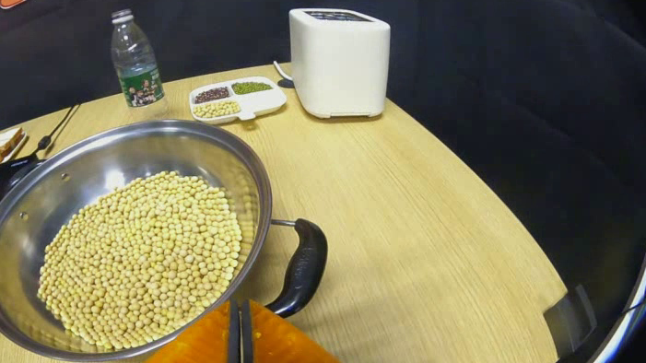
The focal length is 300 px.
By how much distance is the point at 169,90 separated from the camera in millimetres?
548

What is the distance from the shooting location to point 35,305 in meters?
0.14

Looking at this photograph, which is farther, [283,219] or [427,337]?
[283,219]

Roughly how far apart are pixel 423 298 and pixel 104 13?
835 mm

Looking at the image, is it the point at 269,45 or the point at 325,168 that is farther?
the point at 269,45

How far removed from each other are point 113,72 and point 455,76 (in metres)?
0.91

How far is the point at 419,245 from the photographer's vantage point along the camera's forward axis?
0.845 feet

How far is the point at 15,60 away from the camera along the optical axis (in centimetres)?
36.3

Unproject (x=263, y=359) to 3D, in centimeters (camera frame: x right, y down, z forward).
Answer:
(-1.6, 7.4, 8.9)

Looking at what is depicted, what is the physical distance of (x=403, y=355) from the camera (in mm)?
173

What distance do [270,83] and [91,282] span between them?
0.47 meters

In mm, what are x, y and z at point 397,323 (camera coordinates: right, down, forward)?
(64, 118, 194)

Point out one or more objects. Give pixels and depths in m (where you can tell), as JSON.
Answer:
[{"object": "steel pot", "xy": [15, 227], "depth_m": 0.164}, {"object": "white toaster", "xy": [339, 63], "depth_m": 0.368}, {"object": "water bottle", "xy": [135, 61]}]

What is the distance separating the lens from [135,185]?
27.4 cm

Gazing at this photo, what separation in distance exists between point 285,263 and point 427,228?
0.464 feet

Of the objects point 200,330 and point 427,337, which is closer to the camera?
point 200,330

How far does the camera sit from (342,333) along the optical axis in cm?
18.7

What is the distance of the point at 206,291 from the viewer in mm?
196
